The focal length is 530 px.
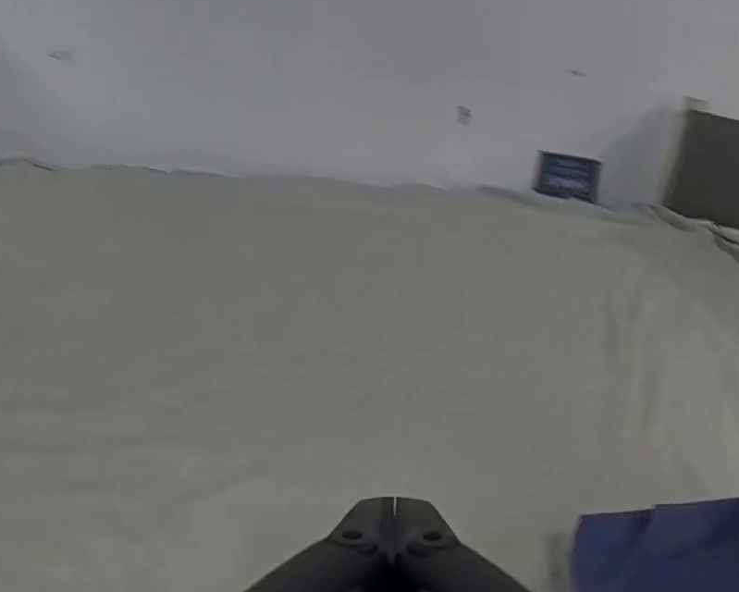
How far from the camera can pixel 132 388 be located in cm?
40.3

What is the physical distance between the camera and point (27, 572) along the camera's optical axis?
23.9 centimetres

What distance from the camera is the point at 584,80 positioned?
1.175m

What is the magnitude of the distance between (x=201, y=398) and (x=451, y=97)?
0.996m

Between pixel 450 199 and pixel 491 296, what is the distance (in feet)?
1.413

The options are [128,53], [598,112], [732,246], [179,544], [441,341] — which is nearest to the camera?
[179,544]

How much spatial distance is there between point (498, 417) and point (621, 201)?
1128mm

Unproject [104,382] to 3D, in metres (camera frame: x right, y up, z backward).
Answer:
(-0.222, -0.073, -0.403)

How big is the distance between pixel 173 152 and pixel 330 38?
449mm

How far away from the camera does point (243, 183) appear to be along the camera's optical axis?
0.986m

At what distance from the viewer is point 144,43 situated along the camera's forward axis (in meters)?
1.042

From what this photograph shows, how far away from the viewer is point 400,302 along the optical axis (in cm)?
60.2

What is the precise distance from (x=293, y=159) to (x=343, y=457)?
945 mm

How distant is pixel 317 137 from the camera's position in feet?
3.864

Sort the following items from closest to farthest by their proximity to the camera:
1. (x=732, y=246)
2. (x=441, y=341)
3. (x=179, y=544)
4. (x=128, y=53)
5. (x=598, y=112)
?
(x=179, y=544)
(x=441, y=341)
(x=732, y=246)
(x=128, y=53)
(x=598, y=112)

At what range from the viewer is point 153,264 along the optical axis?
61.3cm

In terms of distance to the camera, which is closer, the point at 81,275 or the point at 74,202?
the point at 81,275

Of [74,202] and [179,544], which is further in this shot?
[74,202]

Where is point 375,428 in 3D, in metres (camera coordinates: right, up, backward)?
(0.004, -0.104, -0.403)

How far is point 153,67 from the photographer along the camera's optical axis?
1069mm

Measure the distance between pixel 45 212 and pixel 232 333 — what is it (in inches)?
19.16

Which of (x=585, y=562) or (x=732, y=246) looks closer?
(x=585, y=562)

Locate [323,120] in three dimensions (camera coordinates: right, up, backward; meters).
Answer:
(-0.110, 0.403, -1.163)
